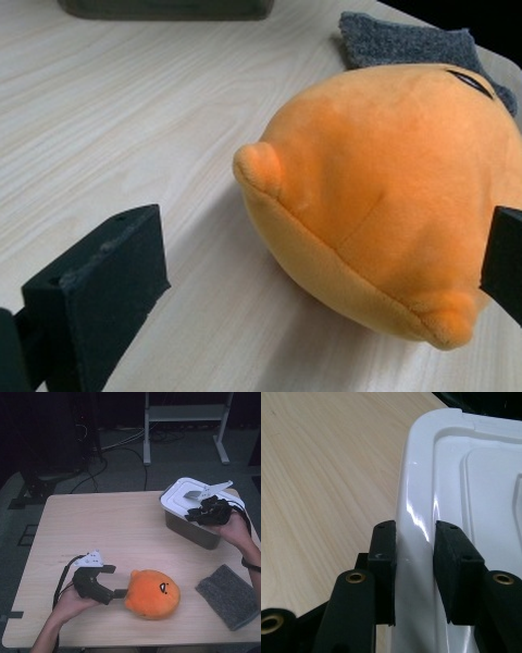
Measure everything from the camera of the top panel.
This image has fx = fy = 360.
1. Depth of the orange plush at [387, 188] from the viewer? Roughly is fine. Reply in plain English.
Judging by eye, the orange plush at [387, 188] is 12 cm from the camera.
2. How far would I have to move to get from the surface at [111, 267] to the orange plush at [387, 188] in a straight line? Roughly is fine. Reply in plain English.
The segment joining the surface at [111, 267] and the orange plush at [387, 188] has a length of 9 cm.
3. Compute the norm of the vector from the surface at [295, 139] to the surface at [382, 373]. Roughly is fine. Reply in plain English.
Straight-line distance, the surface at [295, 139] to the surface at [382, 373]: 12 cm.
4. Which object, the surface at [279, 371] or the surface at [111, 267], has more distance to the camera? Reply in plain English.
From the camera's viewpoint, the farther of the surface at [279, 371] and the surface at [111, 267] is the surface at [279, 371].
